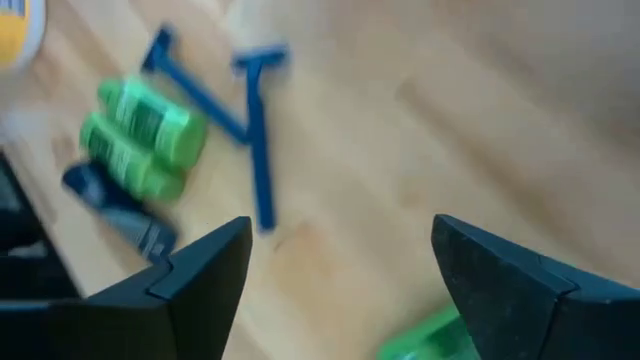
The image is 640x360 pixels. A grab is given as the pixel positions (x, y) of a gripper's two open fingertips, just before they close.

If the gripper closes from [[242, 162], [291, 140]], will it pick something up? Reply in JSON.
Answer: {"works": true}

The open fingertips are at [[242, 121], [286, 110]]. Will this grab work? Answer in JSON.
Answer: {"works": true}

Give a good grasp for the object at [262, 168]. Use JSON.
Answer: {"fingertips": [[243, 144], [287, 131]]}

